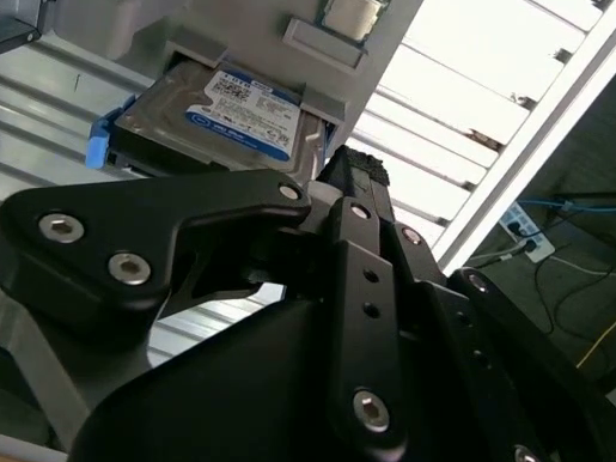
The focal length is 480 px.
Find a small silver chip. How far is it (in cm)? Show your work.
Location: (351, 14)
Endpoints: (328, 2), (375, 24)
Size in the image = √((375 − 328)² + (24 − 2)²) = 52 px
True size ≈ 3.4 cm
Depth = focal length × true size / size in the image = 480 × 3.4 / 52 = 31.4 cm
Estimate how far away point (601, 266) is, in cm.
144.6
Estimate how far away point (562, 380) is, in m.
0.093
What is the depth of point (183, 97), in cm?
25.9
